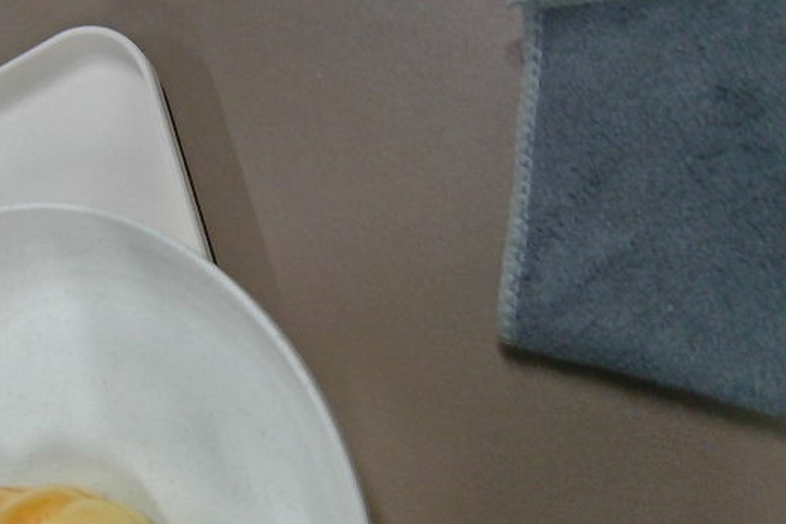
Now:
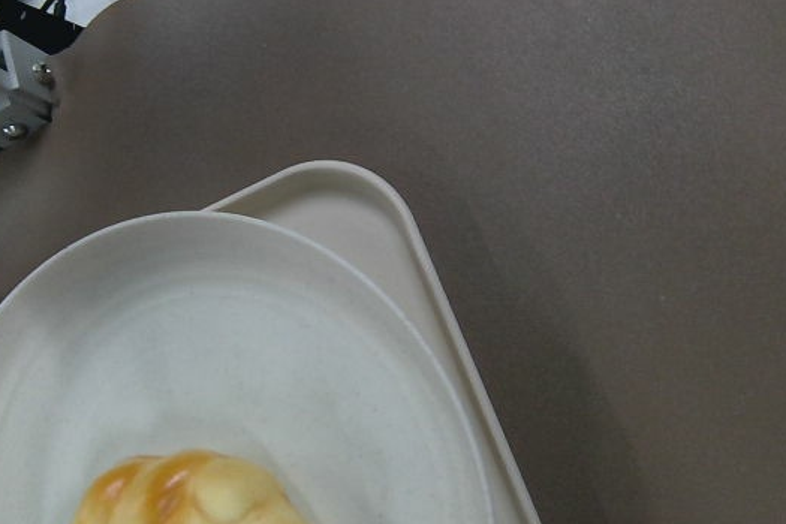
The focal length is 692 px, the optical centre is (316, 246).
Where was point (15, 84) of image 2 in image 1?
out of view
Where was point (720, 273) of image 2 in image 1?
[384, 122]
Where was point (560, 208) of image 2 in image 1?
[273, 69]
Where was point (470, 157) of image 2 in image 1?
[209, 26]
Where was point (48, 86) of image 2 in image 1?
out of view
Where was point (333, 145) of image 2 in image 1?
[106, 16]
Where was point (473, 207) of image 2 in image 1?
[208, 69]
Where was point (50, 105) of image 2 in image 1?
out of view
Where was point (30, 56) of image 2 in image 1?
out of view
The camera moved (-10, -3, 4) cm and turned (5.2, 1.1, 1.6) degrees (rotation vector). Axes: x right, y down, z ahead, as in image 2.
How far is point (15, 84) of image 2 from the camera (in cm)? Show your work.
Match in image 1: out of view, so can't triangulate
Depth ≈ 26.9 cm
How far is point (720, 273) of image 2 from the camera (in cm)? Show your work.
Match in image 1: (384, 122)
Lens distortion: small
Without the rotation = (384, 122) rotated by (-5.2, -1.1, -1.6) degrees = (367, 184)
Shift in x = 367 − 720 = -353 px
Pixels from centre = 367 − 316 = 51 px
Depth = (focal length × move right − pixels from centre × move ahead) ÷ shift = (692 × (-10) − 51 × 4) ÷ (-353) = (-6920 − 204) ÷ (-353) = -7124 ÷ (-353) = 20.2 cm
